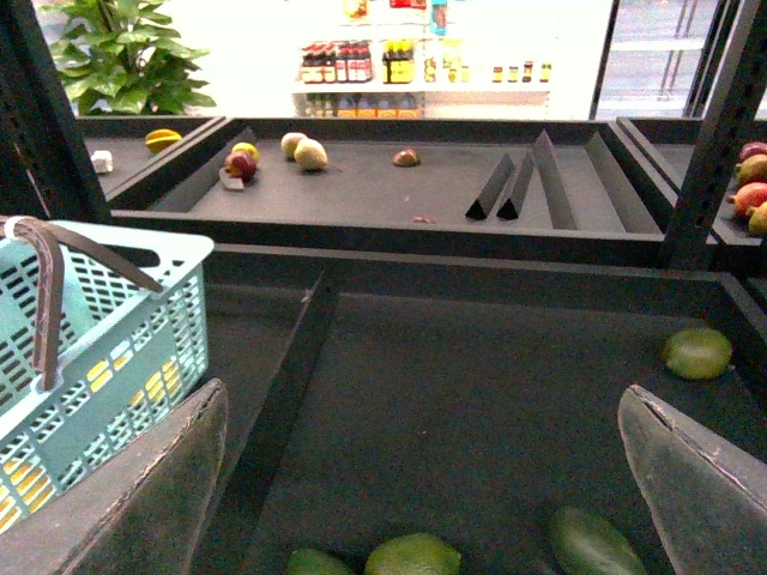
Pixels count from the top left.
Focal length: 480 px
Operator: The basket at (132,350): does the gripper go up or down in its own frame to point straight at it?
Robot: down
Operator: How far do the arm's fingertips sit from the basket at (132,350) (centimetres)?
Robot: approx. 43.2 centimetres
